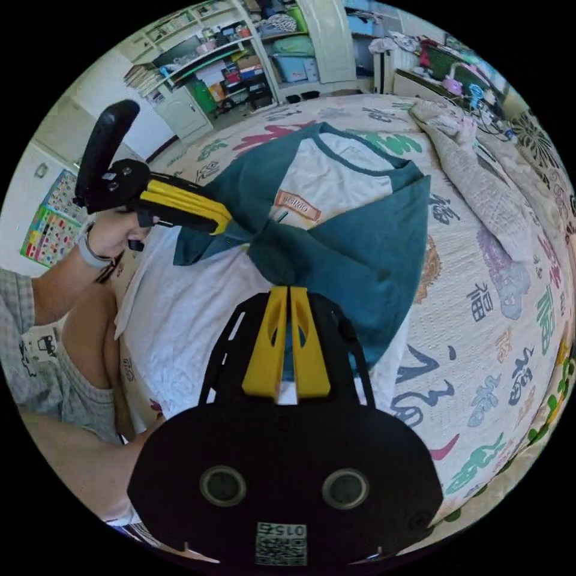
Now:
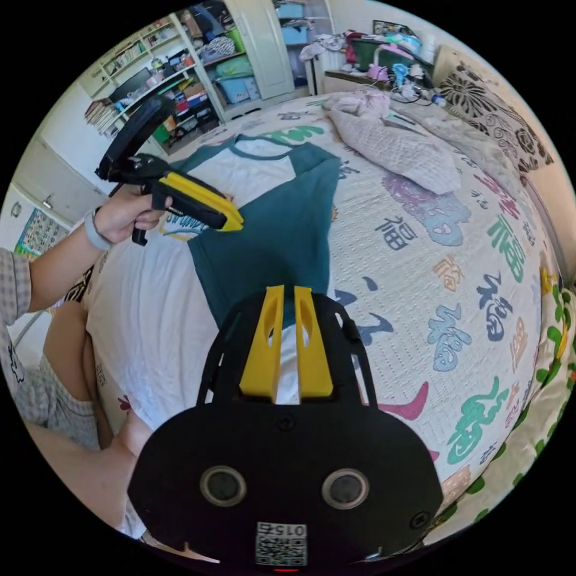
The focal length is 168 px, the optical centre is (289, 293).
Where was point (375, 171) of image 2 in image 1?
[471, 220]
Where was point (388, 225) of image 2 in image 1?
[476, 293]
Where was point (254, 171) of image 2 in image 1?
[350, 182]
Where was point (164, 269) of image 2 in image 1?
[232, 285]
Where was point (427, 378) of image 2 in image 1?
[460, 431]
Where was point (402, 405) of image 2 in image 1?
[437, 449]
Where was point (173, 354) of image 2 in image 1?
hidden
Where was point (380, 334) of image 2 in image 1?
[444, 397]
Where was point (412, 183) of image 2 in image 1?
[498, 243]
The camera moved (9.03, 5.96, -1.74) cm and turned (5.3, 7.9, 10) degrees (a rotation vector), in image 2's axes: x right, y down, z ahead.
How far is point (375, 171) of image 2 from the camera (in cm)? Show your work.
Match in image 1: (471, 220)
Lens distortion: too large to triangulate
Estimated depth ≈ 21.0 cm
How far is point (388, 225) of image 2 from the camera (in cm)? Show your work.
Match in image 1: (476, 293)
Lens distortion: too large to triangulate
Estimated depth ≈ 18.2 cm
